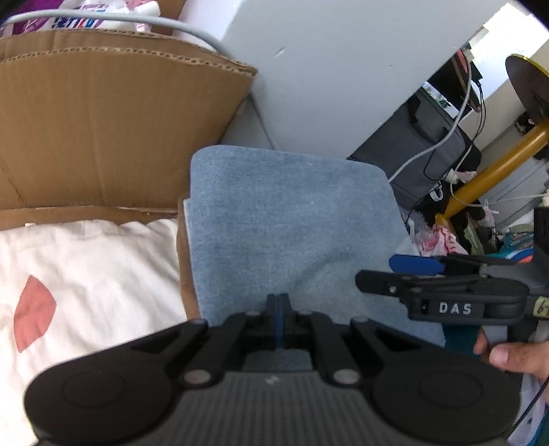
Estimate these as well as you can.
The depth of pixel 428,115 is 46.0 cm.
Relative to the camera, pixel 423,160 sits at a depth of 53.2 cm.
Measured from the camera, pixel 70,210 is 20.8 cm away.
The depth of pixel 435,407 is 4.1 cm.
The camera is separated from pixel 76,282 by 18.7 cm.
